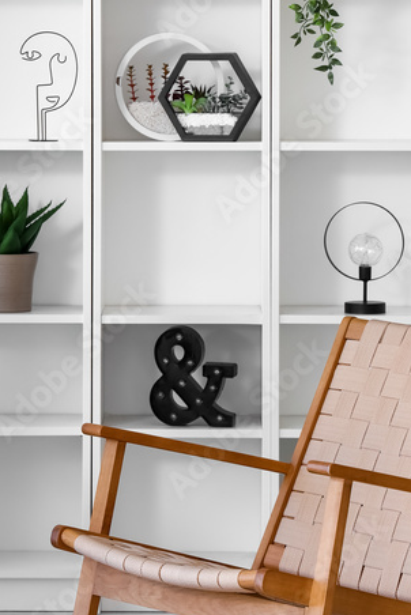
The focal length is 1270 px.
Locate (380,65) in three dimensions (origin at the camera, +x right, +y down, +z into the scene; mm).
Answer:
(479, -661, 3461)

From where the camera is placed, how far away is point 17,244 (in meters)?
3.27

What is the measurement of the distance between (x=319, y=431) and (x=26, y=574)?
3.33ft

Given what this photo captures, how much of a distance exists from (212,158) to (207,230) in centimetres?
20

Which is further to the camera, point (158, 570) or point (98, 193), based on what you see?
point (98, 193)

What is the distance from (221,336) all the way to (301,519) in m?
0.93

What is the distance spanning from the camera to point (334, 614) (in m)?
2.30

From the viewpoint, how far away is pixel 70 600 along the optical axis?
3394 millimetres

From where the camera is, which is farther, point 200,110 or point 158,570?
point 200,110

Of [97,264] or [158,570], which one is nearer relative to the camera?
[158,570]

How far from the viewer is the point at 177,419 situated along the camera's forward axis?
3.36 meters

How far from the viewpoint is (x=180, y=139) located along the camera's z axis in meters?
3.33

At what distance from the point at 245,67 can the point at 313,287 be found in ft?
2.09

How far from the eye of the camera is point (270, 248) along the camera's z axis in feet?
10.7

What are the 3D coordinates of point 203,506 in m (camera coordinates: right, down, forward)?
(-0.01, 0.55, 3.59)

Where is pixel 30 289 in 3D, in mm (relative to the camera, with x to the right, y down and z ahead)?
(-456, -48, 3304)

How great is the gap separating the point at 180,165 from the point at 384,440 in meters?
1.16

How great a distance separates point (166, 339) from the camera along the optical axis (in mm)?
3367

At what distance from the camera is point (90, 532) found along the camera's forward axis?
2521 millimetres

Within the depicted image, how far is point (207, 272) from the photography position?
3524 millimetres

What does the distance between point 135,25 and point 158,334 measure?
0.86 m
